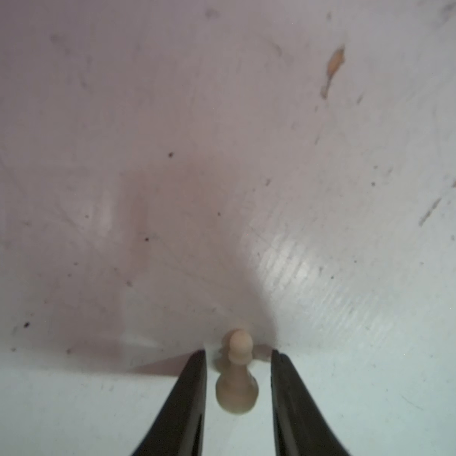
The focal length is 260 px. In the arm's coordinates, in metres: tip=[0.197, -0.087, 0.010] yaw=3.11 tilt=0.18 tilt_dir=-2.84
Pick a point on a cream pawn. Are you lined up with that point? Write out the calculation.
Cream pawn: pixel (236, 381)
Spot straight below the gripper: (236, 367)
Error right in the image: about -0.001 m
Error up in the image: about -0.005 m
Image right, in the arm's axes = (cos(yaw), sin(yaw)) = (cos(3.11), sin(3.11)) = (-1.000, 0.032)
Image up, in the arm's axes = (-sin(yaw), cos(yaw)) = (-0.032, -1.000)
Move = error right * image right + error up * image up = -0.001 * (-1.000, 0.032) + (-0.005) * (-0.032, -1.000) = (0.001, 0.005) m
Goal = tip + move = (0.197, -0.087) + (0.001, 0.005) = (0.198, -0.082) m
Length of the move = sqrt(0.001^2 + 0.005^2) = 0.005 m
Lined up (within 0.02 m)? 0.005 < 0.02, so yes
